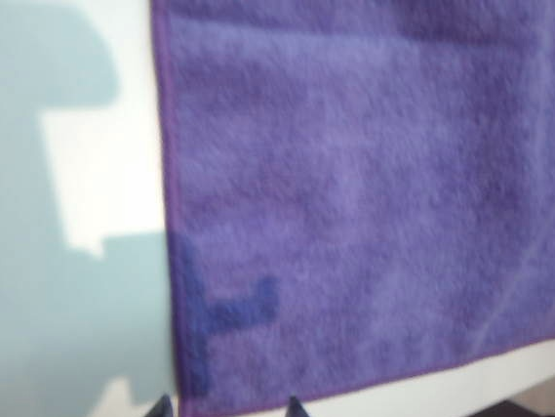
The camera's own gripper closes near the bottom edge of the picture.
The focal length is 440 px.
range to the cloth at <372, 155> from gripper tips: 4.9 in
